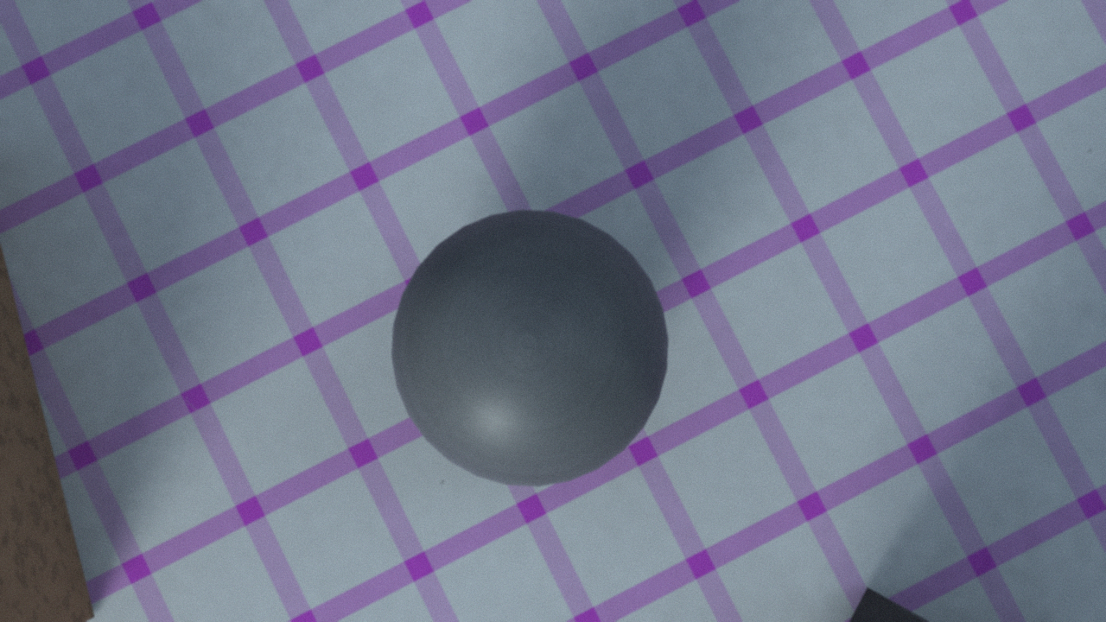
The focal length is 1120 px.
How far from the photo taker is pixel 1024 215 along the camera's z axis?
26.3 cm

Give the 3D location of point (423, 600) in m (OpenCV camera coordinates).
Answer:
(-0.030, 0.066, 0.256)

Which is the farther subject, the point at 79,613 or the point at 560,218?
the point at 79,613

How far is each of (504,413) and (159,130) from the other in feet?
0.389

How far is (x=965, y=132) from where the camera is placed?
26.4 centimetres

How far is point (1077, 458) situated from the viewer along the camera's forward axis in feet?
0.849

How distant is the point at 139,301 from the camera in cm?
26.0

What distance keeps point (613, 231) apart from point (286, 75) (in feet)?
0.281

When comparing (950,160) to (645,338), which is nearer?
(645,338)

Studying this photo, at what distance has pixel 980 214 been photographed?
0.862 ft

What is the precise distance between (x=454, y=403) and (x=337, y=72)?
0.098 meters

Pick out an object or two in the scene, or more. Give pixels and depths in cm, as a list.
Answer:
- ball (530,348): 20.3 cm

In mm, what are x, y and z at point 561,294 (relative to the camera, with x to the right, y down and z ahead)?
(2, -3, 206)

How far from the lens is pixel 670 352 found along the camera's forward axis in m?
0.260

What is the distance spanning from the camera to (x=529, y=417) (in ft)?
0.675

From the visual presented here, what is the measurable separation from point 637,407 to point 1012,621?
0.111m

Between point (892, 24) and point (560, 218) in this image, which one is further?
point (892, 24)

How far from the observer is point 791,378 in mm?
260
